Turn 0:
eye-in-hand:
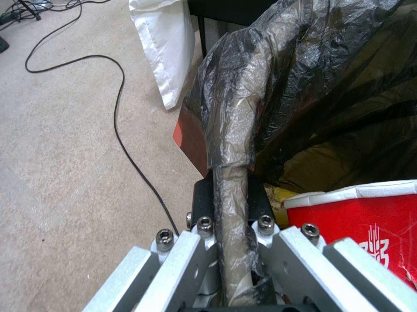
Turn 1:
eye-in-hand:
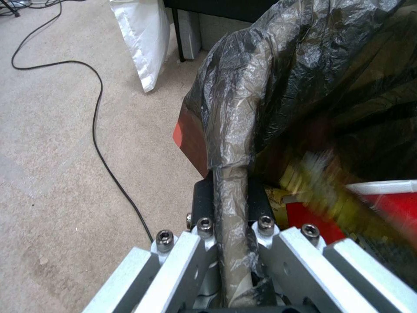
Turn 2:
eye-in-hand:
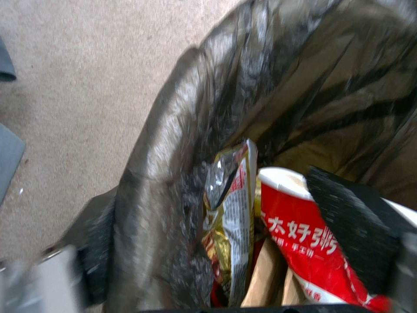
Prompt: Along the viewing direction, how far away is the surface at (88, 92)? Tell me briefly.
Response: Looks like 40.0 cm.

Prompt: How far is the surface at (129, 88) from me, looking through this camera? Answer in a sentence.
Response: Its depth is about 41.7 cm.

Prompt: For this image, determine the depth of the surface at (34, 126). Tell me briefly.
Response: 35.6 cm, roughly.

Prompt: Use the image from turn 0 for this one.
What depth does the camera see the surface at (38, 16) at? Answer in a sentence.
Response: The camera is 141.5 cm from the surface at (38, 16).

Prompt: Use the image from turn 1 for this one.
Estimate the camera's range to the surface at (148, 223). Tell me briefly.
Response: Close to 56.9 cm.

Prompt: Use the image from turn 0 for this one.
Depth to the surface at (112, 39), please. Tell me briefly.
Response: Maybe 113.0 cm.

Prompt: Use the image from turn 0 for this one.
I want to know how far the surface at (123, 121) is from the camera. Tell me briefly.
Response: 77.8 cm, roughly.

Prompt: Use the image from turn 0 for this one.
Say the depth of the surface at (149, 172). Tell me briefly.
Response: Approximately 64.3 cm.

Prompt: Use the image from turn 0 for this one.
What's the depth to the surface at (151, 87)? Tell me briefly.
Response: Looks like 86.7 cm.

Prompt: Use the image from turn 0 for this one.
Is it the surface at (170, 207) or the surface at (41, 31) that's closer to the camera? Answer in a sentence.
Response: The closer one is the surface at (170, 207).

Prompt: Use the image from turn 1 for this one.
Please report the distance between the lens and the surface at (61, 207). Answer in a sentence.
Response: I'd estimate 61.6 cm.

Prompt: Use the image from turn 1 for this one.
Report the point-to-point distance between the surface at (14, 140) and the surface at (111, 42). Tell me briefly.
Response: Just about 58.1 cm.

